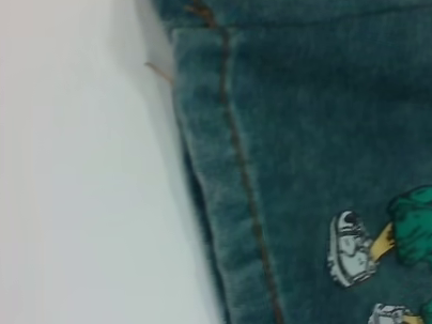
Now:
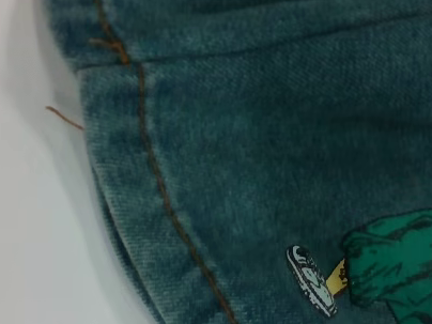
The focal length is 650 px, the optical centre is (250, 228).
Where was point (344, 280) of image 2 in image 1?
[391, 241]
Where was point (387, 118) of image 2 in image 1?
[430, 93]
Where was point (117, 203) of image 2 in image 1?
[196, 147]
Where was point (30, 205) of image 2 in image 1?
[126, 146]
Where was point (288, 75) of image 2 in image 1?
[348, 46]
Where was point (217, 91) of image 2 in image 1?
[287, 57]
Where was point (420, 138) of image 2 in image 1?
out of view
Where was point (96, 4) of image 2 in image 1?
out of view
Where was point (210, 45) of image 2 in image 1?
[283, 16]
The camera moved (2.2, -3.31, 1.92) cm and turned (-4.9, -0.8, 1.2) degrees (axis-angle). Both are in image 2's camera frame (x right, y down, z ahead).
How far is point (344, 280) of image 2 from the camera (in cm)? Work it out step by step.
Same point in image 1: (391, 241)
Lens distortion: small
Corrected for the turn = (391, 241) rotated by (4.9, 0.8, -1.2) degrees = (401, 182)
Shift in y = 182 - 280 = -98 px
Pixels from centre = 182 - 228 = -46 px
Depth = (focal length × move down - pixels from centre × move ahead) / shift = (650 × (-3.31) - (-46) × 1.92) / (-98) = (-2151.5 - (-88.32)) / (-98) = -2063.18 / (-98) = 21.1 cm
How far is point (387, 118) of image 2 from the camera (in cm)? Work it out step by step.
Same point in image 1: (430, 93)
Lens distortion: small
Corrected for the turn = (430, 93) rotated by (4.9, 0.8, -1.2) degrees = (440, 29)
Shift in y = 29 - 118 = -89 px
Pixels from centre = 29 - 228 = -199 px
Depth = (focal length × move down - pixels from centre × move ahead) / shift = (650 × (-3.31) - (-199) × 1.92) / (-89) = (-2151.5 - (-382.08)) / (-89) = -1769.42 / (-89) = 19.9 cm
